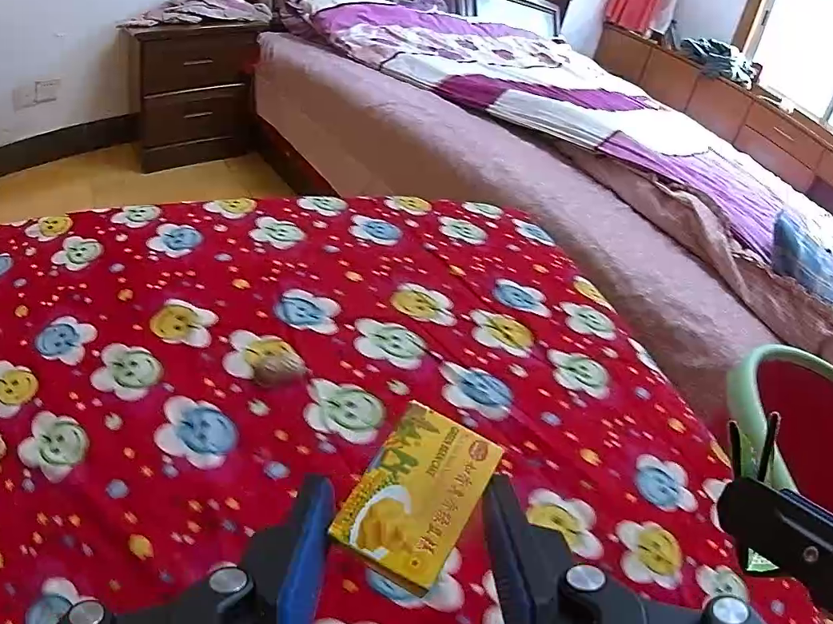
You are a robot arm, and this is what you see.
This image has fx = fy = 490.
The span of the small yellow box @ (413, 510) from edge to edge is 0.027 metres.
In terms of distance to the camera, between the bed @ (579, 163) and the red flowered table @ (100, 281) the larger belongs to the bed.
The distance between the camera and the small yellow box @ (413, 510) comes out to 0.108 metres.
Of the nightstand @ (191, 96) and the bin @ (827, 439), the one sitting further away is the nightstand.
